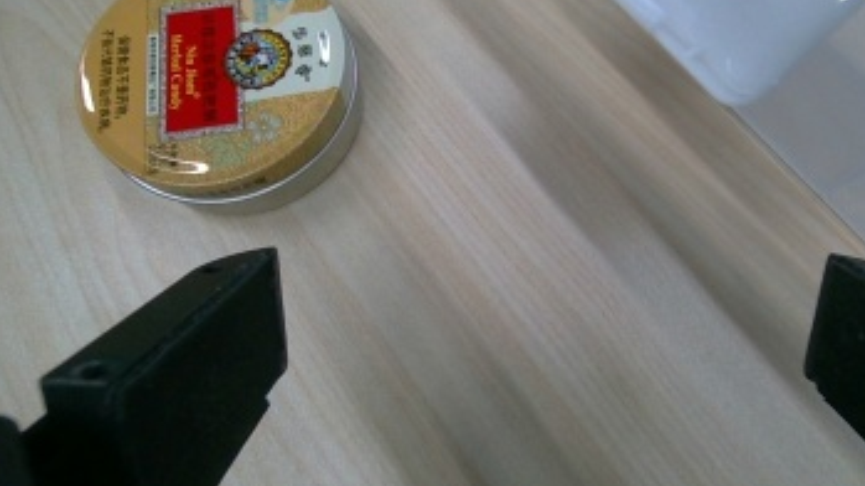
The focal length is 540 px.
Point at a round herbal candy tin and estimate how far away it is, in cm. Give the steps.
Position in the image: (219, 80)
Edge pixels: (80, 84), (358, 84)
Size in the image = 358 − 80 = 278 px
Physical size ≈ 7.0 cm
Depth = focal length × physical size ÷ size in the image = 540 × 7.0 ÷ 278 = 13.6 cm
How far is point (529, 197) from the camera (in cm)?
15.6
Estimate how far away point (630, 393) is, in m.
0.140
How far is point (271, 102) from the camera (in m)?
0.137
